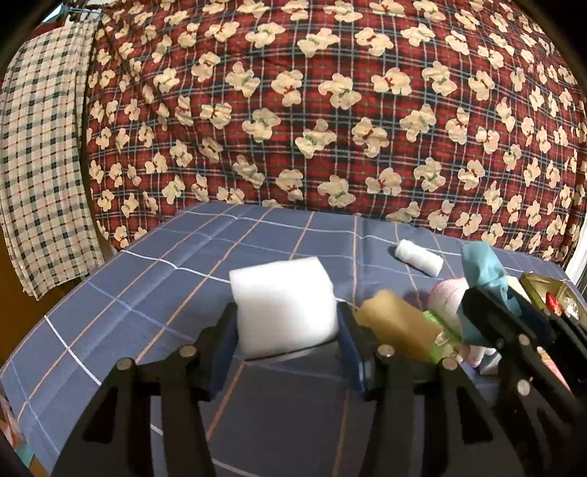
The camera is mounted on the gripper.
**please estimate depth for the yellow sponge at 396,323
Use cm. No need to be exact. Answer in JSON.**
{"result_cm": 14}

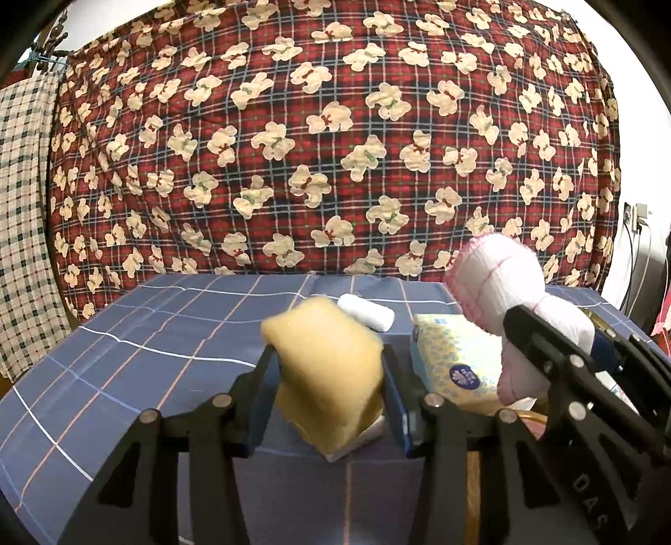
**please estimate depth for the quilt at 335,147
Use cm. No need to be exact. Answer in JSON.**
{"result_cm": 38}

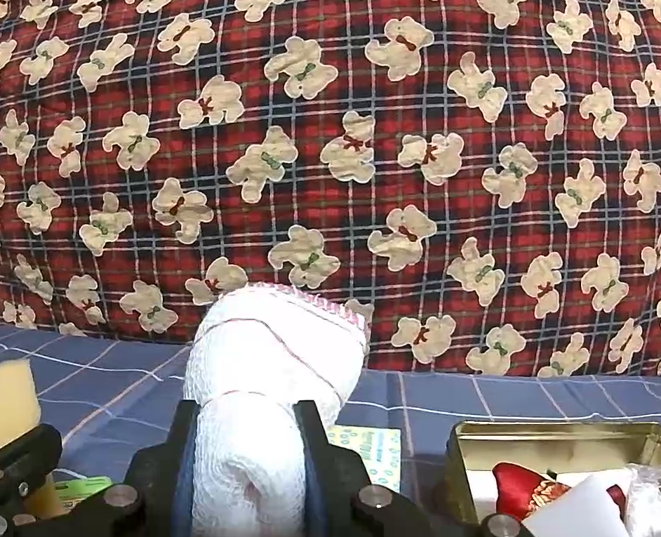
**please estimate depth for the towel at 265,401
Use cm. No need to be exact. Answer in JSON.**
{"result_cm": 11}

